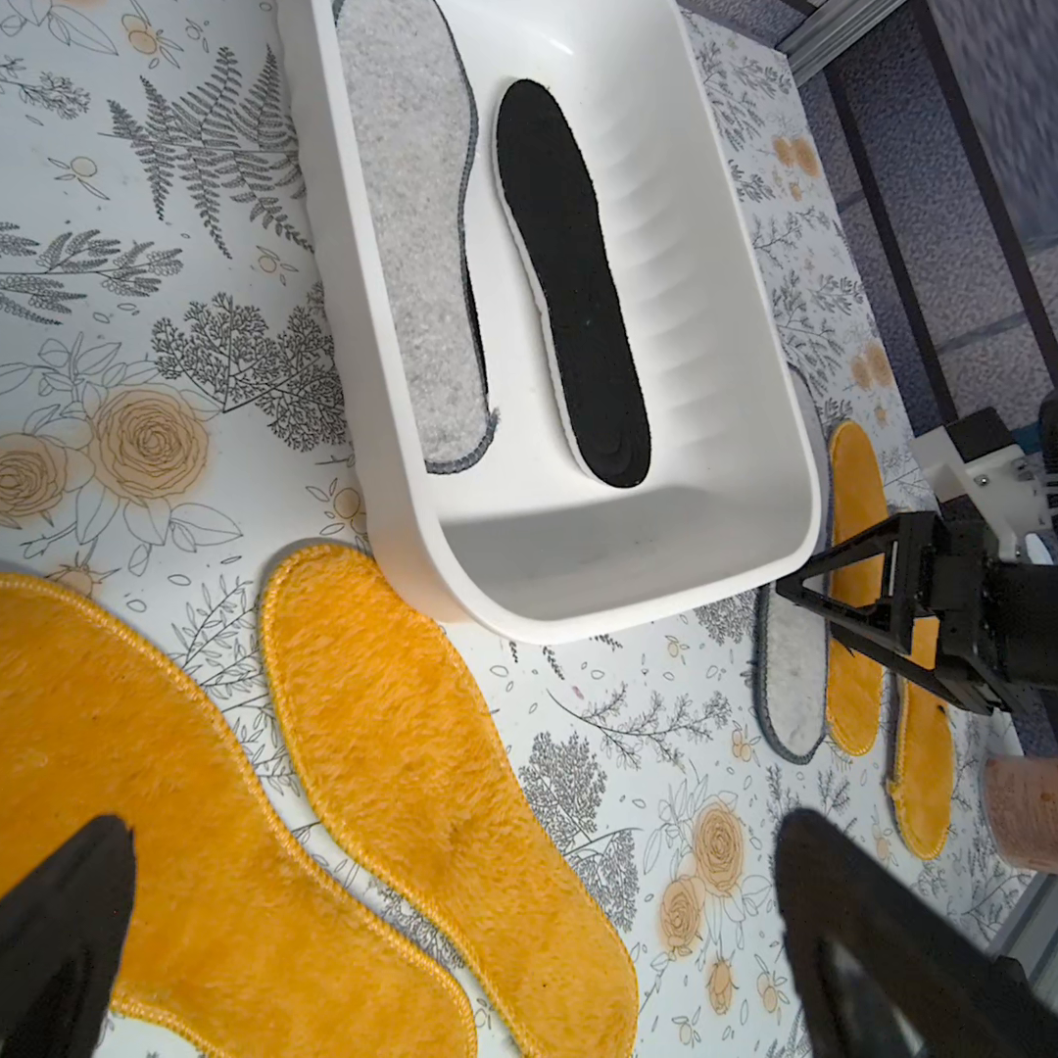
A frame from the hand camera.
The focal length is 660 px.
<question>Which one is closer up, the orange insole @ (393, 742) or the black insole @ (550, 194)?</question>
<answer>the orange insole</answer>
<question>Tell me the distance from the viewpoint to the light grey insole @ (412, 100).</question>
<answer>about 32.6 centimetres</answer>
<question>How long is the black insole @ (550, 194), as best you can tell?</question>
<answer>about 23.2 centimetres</answer>
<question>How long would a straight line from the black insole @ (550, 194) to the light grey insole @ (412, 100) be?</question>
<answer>about 9.4 centimetres</answer>
